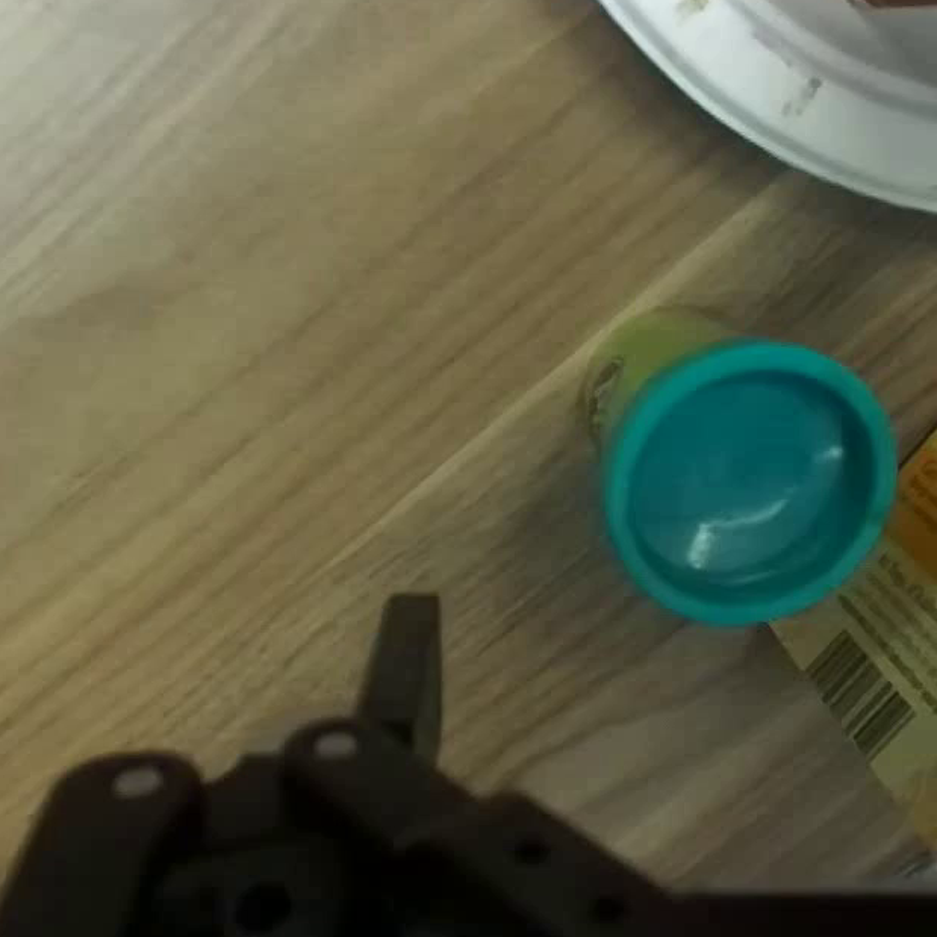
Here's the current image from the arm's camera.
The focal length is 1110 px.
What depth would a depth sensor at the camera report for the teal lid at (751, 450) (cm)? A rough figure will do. 19 cm
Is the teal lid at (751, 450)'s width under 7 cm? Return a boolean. true
